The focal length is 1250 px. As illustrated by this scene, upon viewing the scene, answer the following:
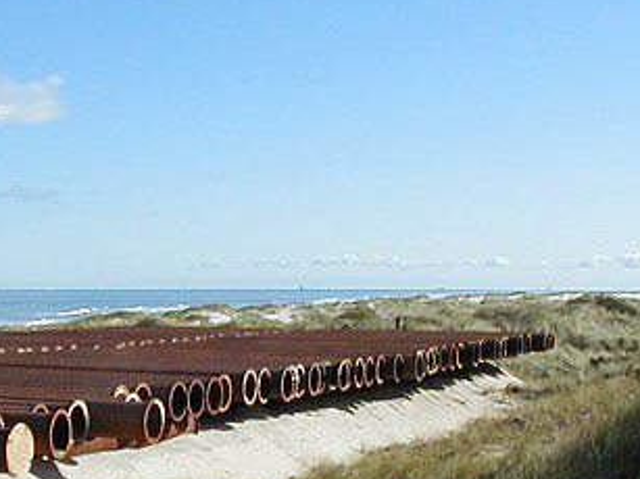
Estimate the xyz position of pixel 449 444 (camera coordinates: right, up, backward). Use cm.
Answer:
(141, -224, -1370)

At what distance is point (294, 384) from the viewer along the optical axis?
53.5 feet

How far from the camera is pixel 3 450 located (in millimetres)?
10040

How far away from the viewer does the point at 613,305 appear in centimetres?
3942

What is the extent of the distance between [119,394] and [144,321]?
19.7m

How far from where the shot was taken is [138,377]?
14.1 meters

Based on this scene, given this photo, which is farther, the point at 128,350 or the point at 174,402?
the point at 128,350

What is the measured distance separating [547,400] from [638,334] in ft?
50.4

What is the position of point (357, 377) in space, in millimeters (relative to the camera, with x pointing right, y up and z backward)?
(547, -2027, -18286)

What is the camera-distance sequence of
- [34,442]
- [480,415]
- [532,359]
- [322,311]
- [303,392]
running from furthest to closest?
1. [322,311]
2. [532,359]
3. [480,415]
4. [303,392]
5. [34,442]

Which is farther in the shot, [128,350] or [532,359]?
[532,359]

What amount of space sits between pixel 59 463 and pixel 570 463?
6.81 metres

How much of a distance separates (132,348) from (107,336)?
11.2ft

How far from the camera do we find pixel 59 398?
1206cm

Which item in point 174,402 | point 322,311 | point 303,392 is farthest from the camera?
point 322,311

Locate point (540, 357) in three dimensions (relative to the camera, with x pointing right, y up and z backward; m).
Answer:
(4.66, -2.52, -26.98)

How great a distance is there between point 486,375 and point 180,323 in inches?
463

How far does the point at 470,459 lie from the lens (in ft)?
36.5

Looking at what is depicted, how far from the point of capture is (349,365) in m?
17.9

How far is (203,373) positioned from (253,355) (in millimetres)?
2873

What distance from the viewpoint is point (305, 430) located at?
53.8 ft

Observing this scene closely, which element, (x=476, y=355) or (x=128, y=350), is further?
(x=476, y=355)

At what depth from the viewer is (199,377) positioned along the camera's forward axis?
1441 cm
